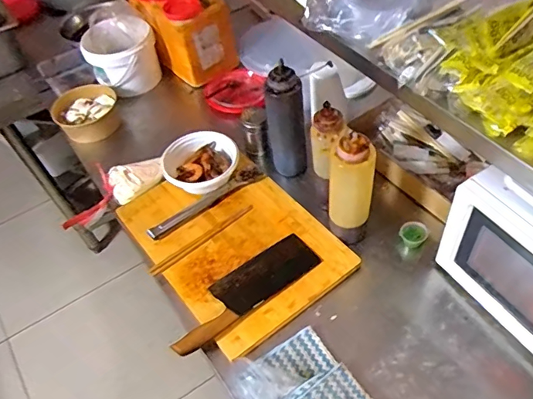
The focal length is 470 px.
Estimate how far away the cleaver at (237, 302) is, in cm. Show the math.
Endpoints: (170, 346), (309, 247)
True size: about 32.6 cm
Size in pixels = sqrt((309 - 170)^2 + (346 - 247)^2) = 171 px
Depth = focal length * true size / size in pixels = 470 * 32.6 / 171 = 89.6 cm
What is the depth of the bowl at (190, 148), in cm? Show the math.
Endpoints: (160, 163), (238, 163)
True size: about 17.8 cm
Size in pixels = 238 - 160 = 78 px
Depth = focal length * true size / size in pixels = 470 * 17.8 / 78 = 107.3 cm
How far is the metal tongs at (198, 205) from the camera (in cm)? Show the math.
Endpoints: (149, 235), (259, 169)
True size: about 28.6 cm
Size in pixels = sqrt((259 - 149)^2 + (235 - 169)^2) = 128 px
Depth = focal length * true size / size in pixels = 470 * 28.6 / 128 = 105.0 cm
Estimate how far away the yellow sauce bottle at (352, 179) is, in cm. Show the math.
Endpoints: (356, 131), (345, 229)
True size: about 18.1 cm
Size in pixels = sqrt((356 - 345)^2 + (229 - 131)^2) = 99 px
Depth = focal length * true size / size in pixels = 470 * 18.1 / 99 = 85.9 cm
